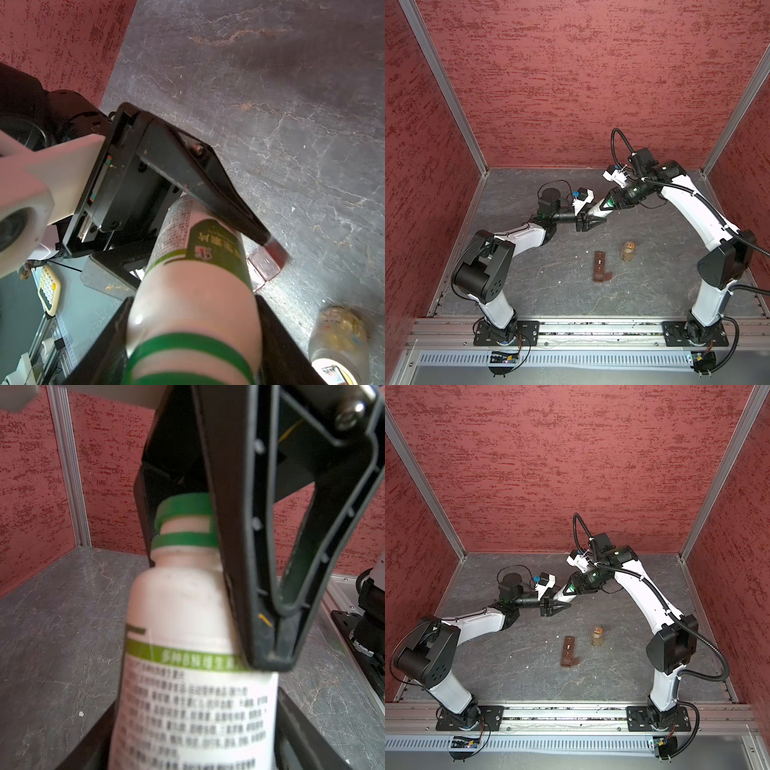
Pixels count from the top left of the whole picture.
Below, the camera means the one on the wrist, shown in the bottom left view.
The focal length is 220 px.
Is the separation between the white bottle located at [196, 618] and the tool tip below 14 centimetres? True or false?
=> True
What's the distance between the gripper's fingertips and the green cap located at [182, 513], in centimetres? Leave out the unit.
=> 7.4
